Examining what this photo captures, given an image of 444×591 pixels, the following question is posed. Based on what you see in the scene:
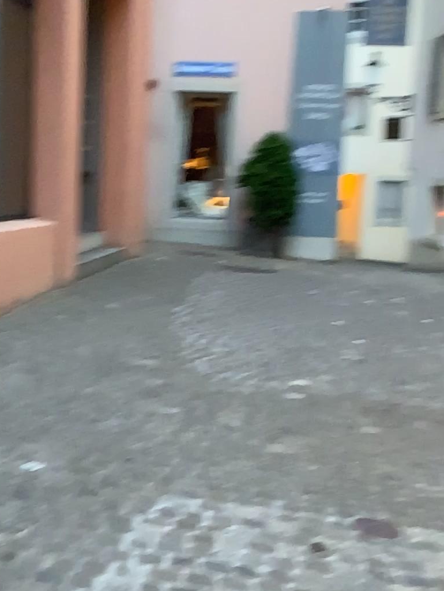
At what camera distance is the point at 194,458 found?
4.14 m

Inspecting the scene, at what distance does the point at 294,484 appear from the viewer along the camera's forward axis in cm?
396

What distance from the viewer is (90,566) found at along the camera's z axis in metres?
2.92

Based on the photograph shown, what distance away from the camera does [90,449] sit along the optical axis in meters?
4.07

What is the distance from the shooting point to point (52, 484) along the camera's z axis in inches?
141

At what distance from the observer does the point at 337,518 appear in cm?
362
